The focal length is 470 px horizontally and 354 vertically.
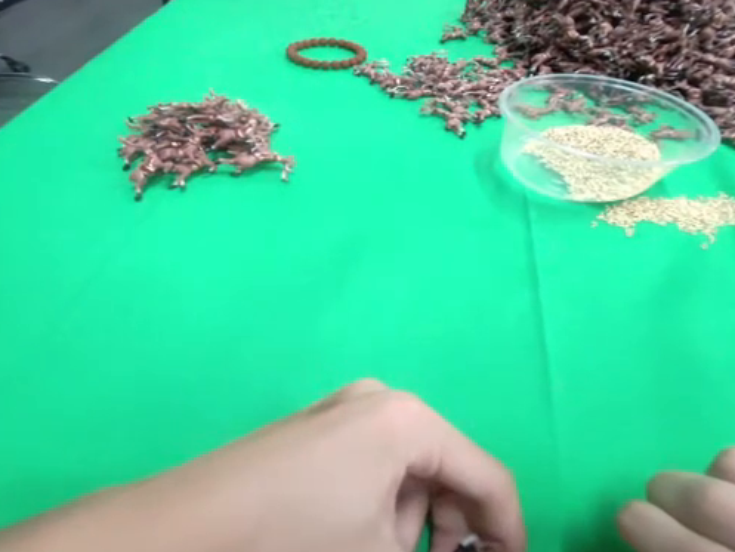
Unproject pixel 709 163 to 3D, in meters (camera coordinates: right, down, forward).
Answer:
(0.277, -0.122, 0.362)

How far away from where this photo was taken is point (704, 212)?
320mm

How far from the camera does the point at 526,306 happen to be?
0.260 metres

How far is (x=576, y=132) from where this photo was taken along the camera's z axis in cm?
34.8

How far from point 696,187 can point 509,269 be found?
0.192 metres

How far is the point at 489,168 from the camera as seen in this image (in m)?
0.343

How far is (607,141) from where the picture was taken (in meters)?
0.335

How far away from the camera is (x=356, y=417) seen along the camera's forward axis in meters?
0.155

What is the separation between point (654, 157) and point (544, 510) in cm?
29.7

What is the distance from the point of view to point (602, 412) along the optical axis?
0.220m

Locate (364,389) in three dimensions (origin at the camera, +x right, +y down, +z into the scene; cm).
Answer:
(-0.1, 5.3, 17.4)

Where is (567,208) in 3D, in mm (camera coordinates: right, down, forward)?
(138, -63, 316)

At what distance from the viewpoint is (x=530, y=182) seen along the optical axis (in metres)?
0.331

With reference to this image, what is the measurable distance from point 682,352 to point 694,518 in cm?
13.2

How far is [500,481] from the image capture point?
16.2 centimetres

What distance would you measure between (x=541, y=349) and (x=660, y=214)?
17.4 cm
